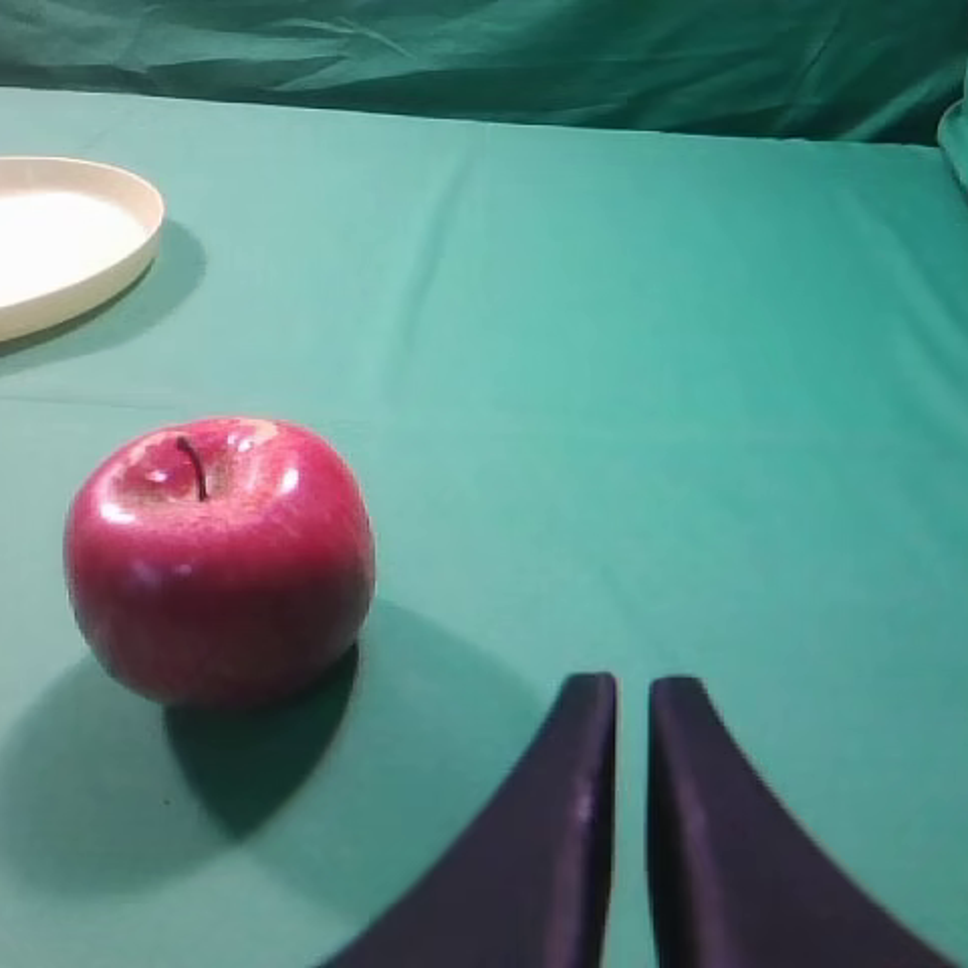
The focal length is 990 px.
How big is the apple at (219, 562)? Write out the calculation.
True size ≈ 7.8 cm
Edge pixels: (219, 418), (219, 706)
Size in the image = 706 - 418 = 288 px
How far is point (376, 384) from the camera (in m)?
0.41
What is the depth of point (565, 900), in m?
0.07
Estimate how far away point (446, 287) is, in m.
0.48
